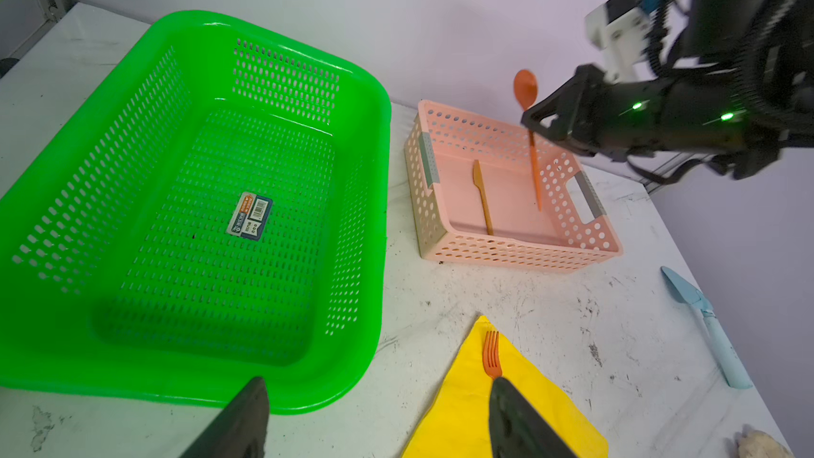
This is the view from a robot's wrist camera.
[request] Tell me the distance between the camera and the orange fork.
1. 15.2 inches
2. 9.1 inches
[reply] 1
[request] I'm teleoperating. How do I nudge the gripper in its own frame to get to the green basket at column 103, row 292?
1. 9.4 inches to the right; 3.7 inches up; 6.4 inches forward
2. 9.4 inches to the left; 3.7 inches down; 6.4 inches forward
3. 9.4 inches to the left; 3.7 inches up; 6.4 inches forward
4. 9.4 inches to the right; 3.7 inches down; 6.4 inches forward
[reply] 2
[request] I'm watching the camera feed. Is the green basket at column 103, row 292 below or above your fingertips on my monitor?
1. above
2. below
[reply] 1
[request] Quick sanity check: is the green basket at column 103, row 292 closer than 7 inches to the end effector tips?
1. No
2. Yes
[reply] 1
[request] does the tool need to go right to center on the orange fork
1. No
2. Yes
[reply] 2
